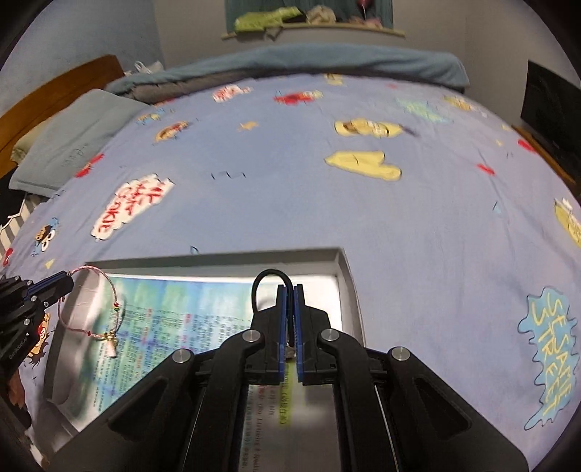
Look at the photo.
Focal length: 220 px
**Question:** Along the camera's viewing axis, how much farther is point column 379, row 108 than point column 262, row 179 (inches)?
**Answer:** Looks like 5.8 in.

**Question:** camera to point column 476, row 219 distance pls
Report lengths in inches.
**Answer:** 7.4 in.

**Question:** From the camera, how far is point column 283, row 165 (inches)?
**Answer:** It's about 11.4 in away.

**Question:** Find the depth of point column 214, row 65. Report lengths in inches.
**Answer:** 29.4 in, roughly.

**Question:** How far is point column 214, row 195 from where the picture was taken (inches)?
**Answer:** Roughly 10.6 in from the viewpoint.

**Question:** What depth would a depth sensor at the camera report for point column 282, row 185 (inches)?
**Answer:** Its depth is about 10.3 in.

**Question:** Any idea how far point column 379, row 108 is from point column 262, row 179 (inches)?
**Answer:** Around 14.4 in, point to point.

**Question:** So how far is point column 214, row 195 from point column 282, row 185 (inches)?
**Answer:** It comes to 3.4 in.

